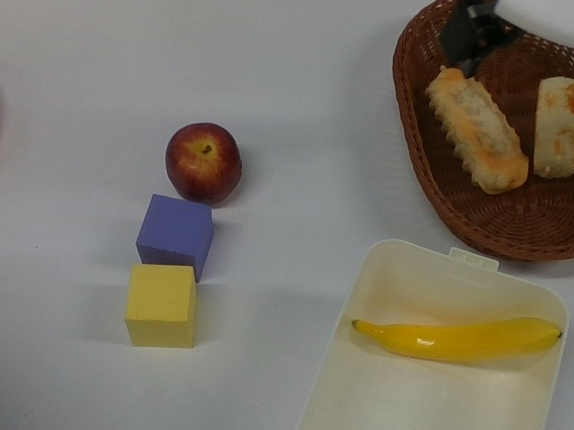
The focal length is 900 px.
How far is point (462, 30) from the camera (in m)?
0.690
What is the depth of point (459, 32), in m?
0.689
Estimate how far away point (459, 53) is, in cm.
70.2
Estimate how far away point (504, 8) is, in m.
0.577
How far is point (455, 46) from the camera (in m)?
0.715
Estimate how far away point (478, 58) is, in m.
0.724
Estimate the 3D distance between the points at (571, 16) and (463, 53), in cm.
14.4
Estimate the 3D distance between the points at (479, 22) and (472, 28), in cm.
0.7
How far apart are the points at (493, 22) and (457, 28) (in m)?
0.038
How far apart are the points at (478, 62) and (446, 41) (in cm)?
3.7
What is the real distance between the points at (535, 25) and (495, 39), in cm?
13.3
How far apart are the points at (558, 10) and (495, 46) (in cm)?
14.0
